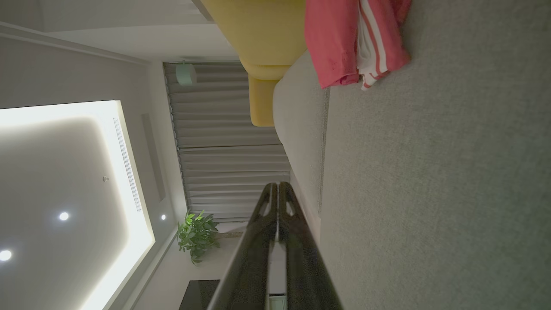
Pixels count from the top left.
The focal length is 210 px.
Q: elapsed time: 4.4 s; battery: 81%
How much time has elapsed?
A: 4.4 s
Q: Between the potted plant @ (196, 234) and the spot at pixel (477, 100), which is nearer the lens?
A: spot at pixel (477, 100)
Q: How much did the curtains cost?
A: The photo can't show that.
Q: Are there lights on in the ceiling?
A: Yes, the ceiling lights are on.
Q: Judging by depth only, is the spot at pixel (403, 158) nearer to the viewer than the spot at pixel (369, 107)? Answer yes or no.
A: Yes.
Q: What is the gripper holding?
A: Nothing.
